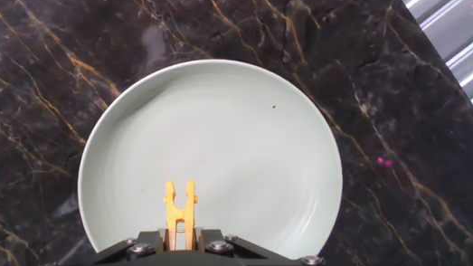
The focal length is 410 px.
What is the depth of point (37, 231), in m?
0.337
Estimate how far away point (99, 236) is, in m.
0.313
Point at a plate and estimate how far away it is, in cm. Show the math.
Location: (213, 124)
Edge pixels: (83, 152), (339, 162)
Size in the image = sqrt((339 - 83)^2 + (162 - 152)^2) = 256 px
Physical size ≈ 18.8 cm
Depth = focal length * physical size / size in the image = 410 * 18.8 / 256 = 30.1 cm
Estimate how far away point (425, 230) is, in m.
0.351
